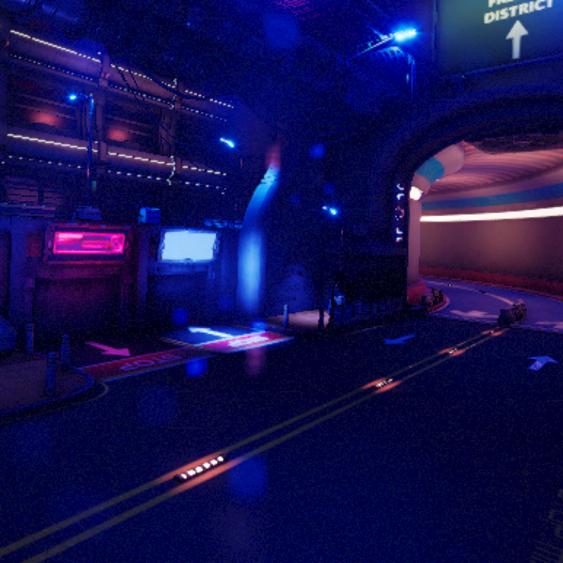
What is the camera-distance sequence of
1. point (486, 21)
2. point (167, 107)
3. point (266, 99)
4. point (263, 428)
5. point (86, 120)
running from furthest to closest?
point (167, 107) → point (86, 120) → point (486, 21) → point (266, 99) → point (263, 428)

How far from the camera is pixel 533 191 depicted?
4776 cm

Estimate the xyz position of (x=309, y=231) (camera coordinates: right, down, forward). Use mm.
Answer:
(1655, -3119, 27788)

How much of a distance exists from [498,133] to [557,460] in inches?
887

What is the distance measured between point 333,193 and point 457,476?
841 inches

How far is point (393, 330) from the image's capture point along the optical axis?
79.3 ft

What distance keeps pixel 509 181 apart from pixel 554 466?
45093mm

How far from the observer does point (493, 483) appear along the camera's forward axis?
9142 mm

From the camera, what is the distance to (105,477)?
859 centimetres

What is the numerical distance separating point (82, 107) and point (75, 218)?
824cm

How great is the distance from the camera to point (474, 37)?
22.4 m

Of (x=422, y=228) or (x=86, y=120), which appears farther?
(x=422, y=228)

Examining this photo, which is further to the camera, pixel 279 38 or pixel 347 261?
pixel 347 261

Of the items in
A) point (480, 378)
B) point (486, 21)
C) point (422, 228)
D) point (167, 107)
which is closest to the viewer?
point (480, 378)

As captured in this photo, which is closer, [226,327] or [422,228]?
[226,327]

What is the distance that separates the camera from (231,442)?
1028cm

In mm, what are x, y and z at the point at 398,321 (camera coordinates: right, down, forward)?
(6587, 2134, 26925)

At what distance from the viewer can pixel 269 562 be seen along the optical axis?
21.9 ft

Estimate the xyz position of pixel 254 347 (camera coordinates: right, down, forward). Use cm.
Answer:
(-112, 258, 1903)

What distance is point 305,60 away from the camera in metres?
18.6

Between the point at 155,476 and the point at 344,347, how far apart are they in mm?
12082

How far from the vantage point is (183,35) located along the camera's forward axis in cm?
1558

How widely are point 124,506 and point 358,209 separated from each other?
2255 cm
